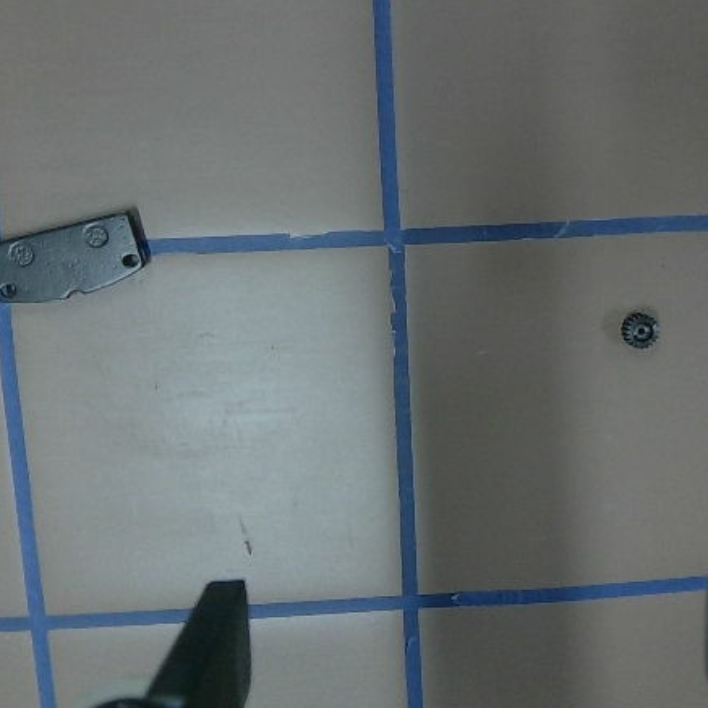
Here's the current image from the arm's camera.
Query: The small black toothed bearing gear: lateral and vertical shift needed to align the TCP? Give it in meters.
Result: right 0.124; up 0.020
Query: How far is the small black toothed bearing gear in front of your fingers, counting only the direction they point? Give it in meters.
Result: 0.310
